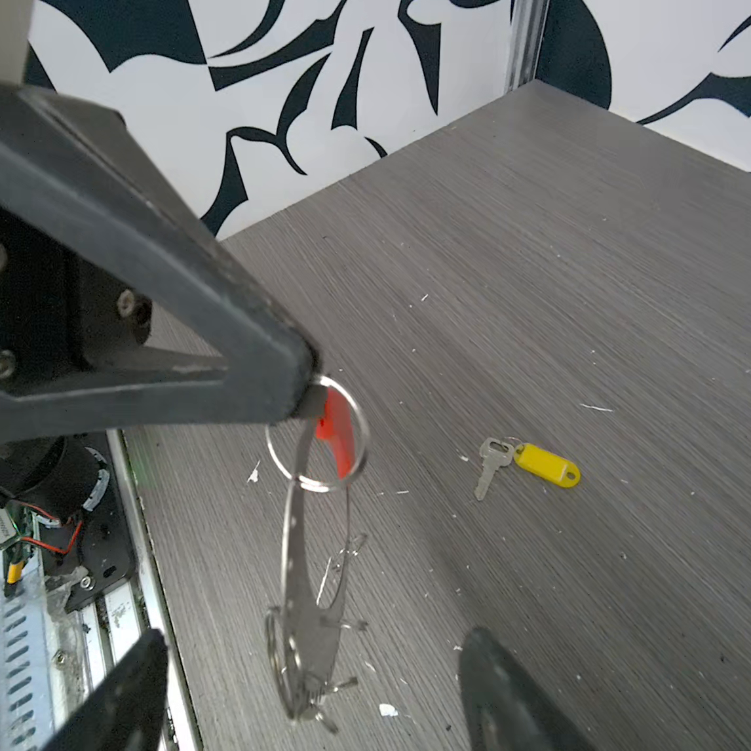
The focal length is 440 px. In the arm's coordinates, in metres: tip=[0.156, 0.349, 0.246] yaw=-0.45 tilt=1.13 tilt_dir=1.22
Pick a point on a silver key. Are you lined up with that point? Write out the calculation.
Silver key: at (497, 451)
Spot straight below the gripper: (390, 717)
Gap right in the picture ≈ 0.105 m
Gap up in the picture ≈ 0.164 m
Picture right, in the arm's axes = (cos(yaw), sin(yaw)) = (cos(-0.45), sin(-0.45)) = (0.900, -0.435)
Picture up, in the arm's axes = (-sin(yaw), cos(yaw)) = (0.435, 0.900)
Move = gap right * picture right + gap up * picture up = 0.105 * (0.900, -0.435) + 0.164 * (0.435, 0.900) = (0.166, 0.102) m
Target = tip + move = (0.156, 0.349) + (0.166, 0.102) = (0.322, 0.451) m
Distance to move = sqrt(0.166^2 + 0.102^2) = 0.195 m
Lined up (within 0.02 m)? 0.195 >= 0.02, so no
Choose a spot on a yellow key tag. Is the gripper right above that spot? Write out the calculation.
Yellow key tag: at (536, 460)
Spot straight below the gripper: (390, 717)
Gap right in the picture ≈ 0.132 m
Gap up in the picture ≈ 0.153 m
Picture right, in the arm's axes = (cos(yaw), sin(yaw)) = (cos(-0.45), sin(-0.45)) = (0.900, -0.435)
Picture up, in the arm's axes = (-sin(yaw), cos(yaw)) = (0.435, 0.900)
Move = gap right * picture right + gap up * picture up = 0.132 * (0.900, -0.435) + 0.153 * (0.435, 0.900) = (0.185, 0.080) m
Target = tip + move = (0.156, 0.349) + (0.185, 0.080) = (0.341, 0.429) m
Distance to move = sqrt(0.185^2 + 0.080^2) = 0.202 m
Lined up (within 0.02 m)? 0.202 >= 0.02, so no
